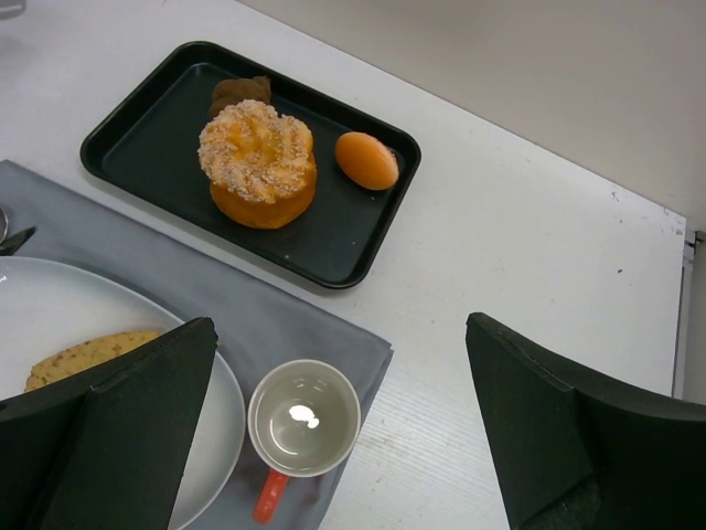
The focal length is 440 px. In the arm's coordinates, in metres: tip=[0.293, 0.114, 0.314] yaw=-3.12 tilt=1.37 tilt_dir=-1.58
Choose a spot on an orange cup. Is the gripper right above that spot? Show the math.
Orange cup: pixel (303, 417)
Where the gripper would land: (299, 426)
Error right in the image ≈ 0.004 m
Error up in the image ≈ 0.007 m
Image right, in the arm's axes = (cos(yaw), sin(yaw)) = (cos(-3.12), sin(-3.12)) = (-1.000, -0.022)
Image up, in the arm's axes = (-sin(yaw), cos(yaw)) = (0.022, -1.000)
Move = error right × image right + error up × image up = 0.004 × (-1.000, -0.022) + 0.007 × (0.022, -1.000) = (-0.004, -0.007) m
New position = tip + move = (0.293, 0.114) + (-0.004, -0.007) = (0.289, 0.107) m
Distance to move = √((-0.004)² + (-0.007)²) = 0.008 m
Lined up (within 0.02 m)? 0.008 < 0.02, so yes
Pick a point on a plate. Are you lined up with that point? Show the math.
Plate: pixel (65, 293)
Where the gripper would land: (299, 426)
Error right in the image ≈ -0.221 m
Error up in the image ≈ 0.118 m
Image right, in the arm's axes = (cos(yaw), sin(yaw)) = (cos(-3.12), sin(-3.12)) = (-1.000, -0.022)
Image up, in the arm's axes = (-sin(yaw), cos(yaw)) = (0.022, -1.000)
Move = error right × image right + error up × image up = -0.221 × (-1.000, -0.022) + 0.118 × (0.022, -1.000) = (0.224, -0.113) m
New position = tip + move = (0.293, 0.114) + (0.224, -0.113) = (0.517, 0.001) m
Distance to move = √(0.224² + (-0.113)²) = 0.251 m
Lined up (within 0.02 m)? 0.251 ≥ 0.02, so no
